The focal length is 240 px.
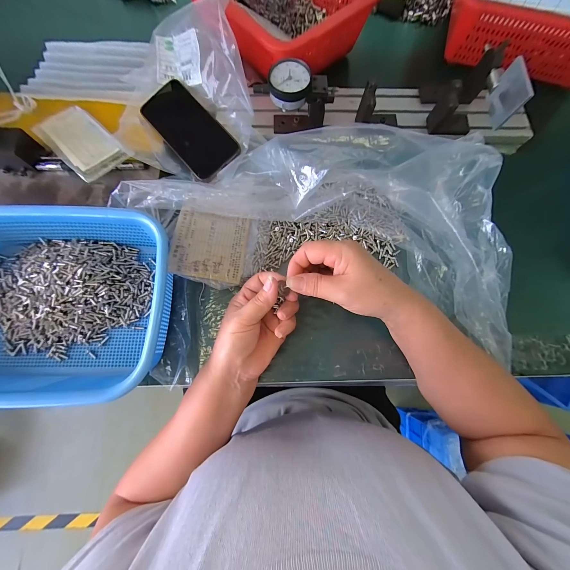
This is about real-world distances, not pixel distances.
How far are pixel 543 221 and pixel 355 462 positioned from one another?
68.0 cm

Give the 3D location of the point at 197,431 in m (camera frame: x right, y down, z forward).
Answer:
(-0.097, 0.163, 0.270)

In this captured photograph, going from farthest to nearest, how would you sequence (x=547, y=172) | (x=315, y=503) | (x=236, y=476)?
(x=547, y=172) → (x=236, y=476) → (x=315, y=503)

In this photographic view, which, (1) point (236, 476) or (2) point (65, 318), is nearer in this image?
(1) point (236, 476)

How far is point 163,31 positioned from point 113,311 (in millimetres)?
409

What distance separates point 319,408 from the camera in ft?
1.265

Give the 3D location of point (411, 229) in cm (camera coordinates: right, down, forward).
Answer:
(18.2, -7.9, 34.7)

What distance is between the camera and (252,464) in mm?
216

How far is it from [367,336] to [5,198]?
54.5cm

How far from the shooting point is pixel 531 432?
23.8cm

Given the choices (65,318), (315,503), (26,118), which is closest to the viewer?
(315,503)

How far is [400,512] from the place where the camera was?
6.58 inches

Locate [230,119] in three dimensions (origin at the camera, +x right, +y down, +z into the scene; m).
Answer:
(-0.080, -0.245, 0.358)

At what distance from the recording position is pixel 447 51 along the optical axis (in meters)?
0.436

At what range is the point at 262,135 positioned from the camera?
358 mm

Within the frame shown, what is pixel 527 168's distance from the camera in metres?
0.578

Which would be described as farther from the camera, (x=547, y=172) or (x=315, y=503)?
(x=547, y=172)

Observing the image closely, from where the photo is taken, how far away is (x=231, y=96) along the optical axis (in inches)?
13.90

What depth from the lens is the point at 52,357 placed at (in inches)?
12.06

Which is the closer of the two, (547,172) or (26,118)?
(26,118)

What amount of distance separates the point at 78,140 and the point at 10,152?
7.6 centimetres

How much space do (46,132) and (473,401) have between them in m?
0.651

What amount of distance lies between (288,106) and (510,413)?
427 millimetres
